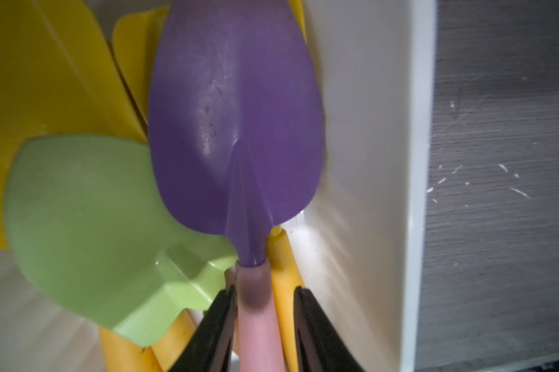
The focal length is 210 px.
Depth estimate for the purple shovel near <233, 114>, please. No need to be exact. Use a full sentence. Measured from the camera, the purple shovel near <233, 114> is 0.07 metres away.
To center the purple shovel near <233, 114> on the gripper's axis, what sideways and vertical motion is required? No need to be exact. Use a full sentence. The sideways and vertical offset from the gripper's axis to the purple shovel near <233, 114> is 0.01 metres left and 0.08 metres up.
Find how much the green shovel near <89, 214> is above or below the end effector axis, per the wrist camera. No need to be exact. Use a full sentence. In end-effector coordinates, the vertical delta from the gripper's pointing axis to the green shovel near <89, 214> is 0.05 metres up.
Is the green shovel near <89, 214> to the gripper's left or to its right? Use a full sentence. Aligning the TCP with the green shovel near <89, 214> requires a shift to the left.
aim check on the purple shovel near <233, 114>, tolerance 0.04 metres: no
